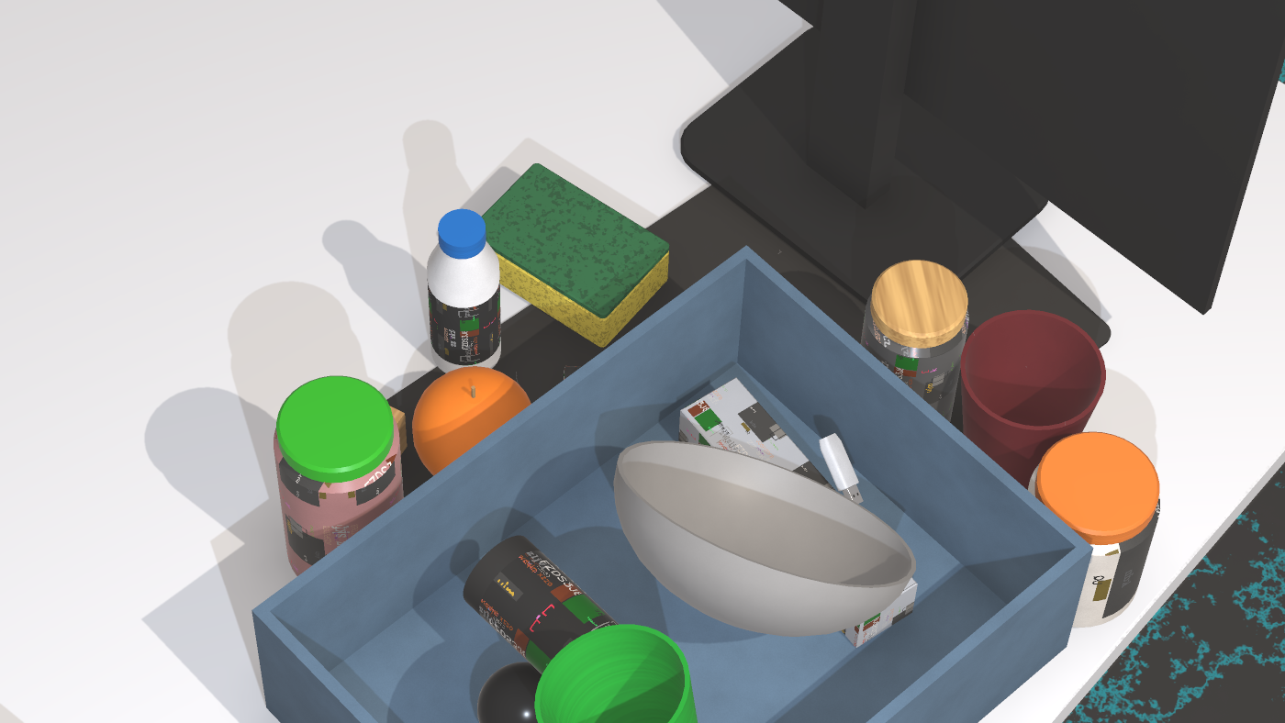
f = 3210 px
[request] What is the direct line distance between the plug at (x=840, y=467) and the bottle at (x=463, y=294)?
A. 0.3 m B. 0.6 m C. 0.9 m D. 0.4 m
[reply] A. 0.3 m
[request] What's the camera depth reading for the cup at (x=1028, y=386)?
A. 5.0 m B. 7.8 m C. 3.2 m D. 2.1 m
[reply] D. 2.1 m
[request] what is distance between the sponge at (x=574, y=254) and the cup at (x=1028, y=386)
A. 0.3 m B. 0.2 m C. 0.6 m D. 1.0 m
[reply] A. 0.3 m
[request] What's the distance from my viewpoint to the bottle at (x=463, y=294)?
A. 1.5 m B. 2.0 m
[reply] B. 2.0 m
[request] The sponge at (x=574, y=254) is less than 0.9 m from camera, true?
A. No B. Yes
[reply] A. No
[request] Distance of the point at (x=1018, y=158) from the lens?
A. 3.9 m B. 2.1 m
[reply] B. 2.1 m
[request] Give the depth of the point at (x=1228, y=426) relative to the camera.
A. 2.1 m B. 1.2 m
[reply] A. 2.1 m
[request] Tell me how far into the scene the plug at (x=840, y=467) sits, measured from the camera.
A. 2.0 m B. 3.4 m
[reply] A. 2.0 m
